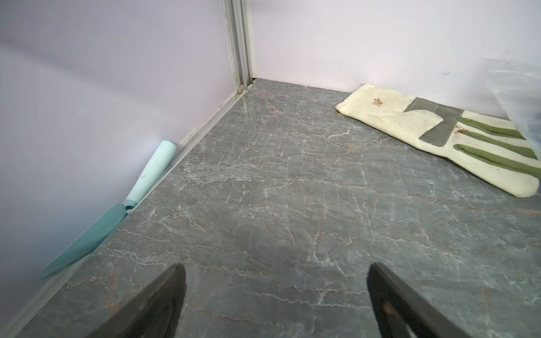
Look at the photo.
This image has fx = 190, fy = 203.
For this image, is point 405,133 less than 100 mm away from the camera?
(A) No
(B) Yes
A
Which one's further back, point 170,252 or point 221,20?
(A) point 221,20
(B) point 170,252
A
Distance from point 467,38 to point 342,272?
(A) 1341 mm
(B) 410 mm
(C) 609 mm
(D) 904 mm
B
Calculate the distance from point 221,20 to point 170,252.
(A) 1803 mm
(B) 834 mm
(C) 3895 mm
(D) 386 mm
D
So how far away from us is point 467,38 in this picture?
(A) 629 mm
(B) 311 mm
B
